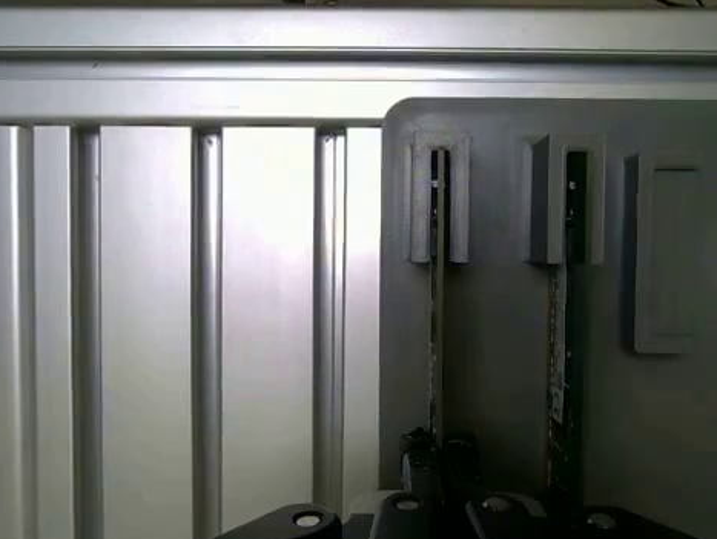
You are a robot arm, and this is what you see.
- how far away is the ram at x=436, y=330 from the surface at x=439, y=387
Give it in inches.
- My estimate is 0.6 in.
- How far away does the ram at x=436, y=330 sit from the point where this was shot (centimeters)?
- Around 16.8 cm.
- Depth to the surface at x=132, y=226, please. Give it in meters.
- The camera is 0.197 m from the surface at x=132, y=226.
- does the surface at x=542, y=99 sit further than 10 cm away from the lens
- yep
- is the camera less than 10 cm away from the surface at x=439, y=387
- nope
